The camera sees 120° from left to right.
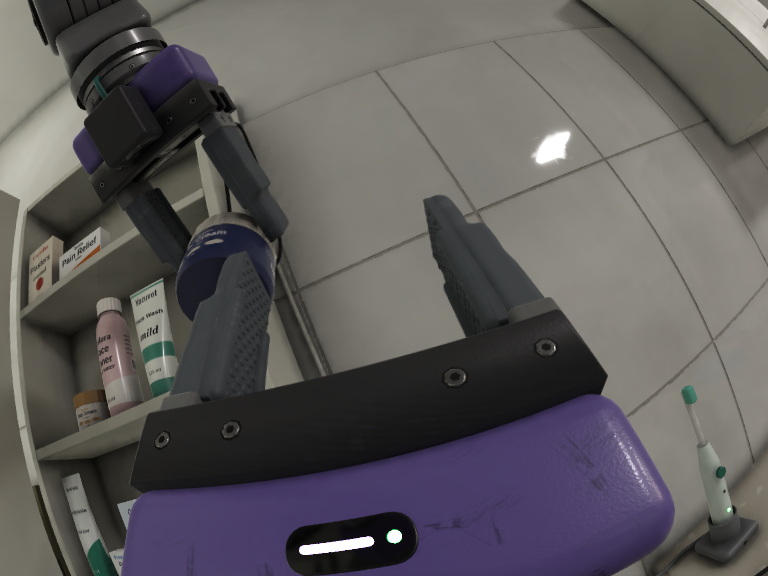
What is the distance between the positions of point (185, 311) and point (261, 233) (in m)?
0.06

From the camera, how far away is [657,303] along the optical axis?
408 millimetres

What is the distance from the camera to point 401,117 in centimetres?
52.5

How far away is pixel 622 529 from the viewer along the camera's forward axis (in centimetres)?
3.3

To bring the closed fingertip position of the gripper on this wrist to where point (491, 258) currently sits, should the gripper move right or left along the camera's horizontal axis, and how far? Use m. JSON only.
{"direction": "right", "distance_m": 0.049}

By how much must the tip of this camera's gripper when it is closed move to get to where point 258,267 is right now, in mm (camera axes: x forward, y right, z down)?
(28, -46, 5)

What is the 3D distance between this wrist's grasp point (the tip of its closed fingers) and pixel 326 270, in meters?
0.31

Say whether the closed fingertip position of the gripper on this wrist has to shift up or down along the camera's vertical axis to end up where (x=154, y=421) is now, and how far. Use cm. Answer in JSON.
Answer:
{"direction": "down", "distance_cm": 4.5}

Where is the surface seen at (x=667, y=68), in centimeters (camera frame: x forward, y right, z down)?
(54.2, 64.1, -49.6)

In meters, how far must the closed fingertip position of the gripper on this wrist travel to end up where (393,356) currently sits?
0.28

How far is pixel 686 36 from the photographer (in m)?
0.44

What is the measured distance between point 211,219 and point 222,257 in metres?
0.05

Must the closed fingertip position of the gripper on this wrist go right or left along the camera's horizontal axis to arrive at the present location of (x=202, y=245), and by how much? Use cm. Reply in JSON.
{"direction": "left", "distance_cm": 7.7}

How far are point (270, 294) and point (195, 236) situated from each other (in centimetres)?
5.9

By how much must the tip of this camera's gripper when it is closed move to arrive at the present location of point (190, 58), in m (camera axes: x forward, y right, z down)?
(0.005, -0.091, -0.114)

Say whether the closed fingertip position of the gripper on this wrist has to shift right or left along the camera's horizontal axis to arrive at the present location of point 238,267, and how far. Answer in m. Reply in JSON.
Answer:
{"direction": "left", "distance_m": 0.038}

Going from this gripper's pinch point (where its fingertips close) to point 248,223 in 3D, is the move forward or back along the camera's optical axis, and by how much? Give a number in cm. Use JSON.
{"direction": "forward", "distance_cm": 4.8}

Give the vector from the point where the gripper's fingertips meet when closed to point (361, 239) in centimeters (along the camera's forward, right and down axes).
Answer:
(31.2, -1.1, -4.7)

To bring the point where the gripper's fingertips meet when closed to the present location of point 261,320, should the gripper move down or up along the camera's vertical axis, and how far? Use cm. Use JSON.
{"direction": "down", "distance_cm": 2.8}

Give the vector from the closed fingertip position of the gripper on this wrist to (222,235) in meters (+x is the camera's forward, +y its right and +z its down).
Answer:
(0.029, -0.068, -0.013)
